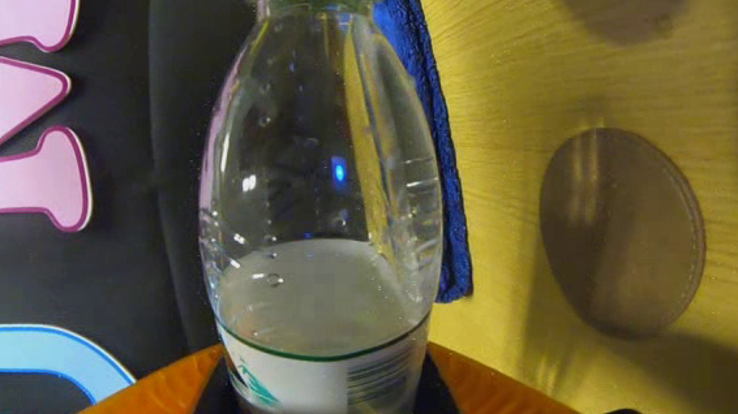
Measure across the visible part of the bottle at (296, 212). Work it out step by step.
Actual span ≈ 5.5 cm
Edges: (200, 212), (441, 212)
Span in pixels = 441 − 200 = 241 px
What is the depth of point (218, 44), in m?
0.414
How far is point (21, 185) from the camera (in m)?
0.342
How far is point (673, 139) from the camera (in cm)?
8.7
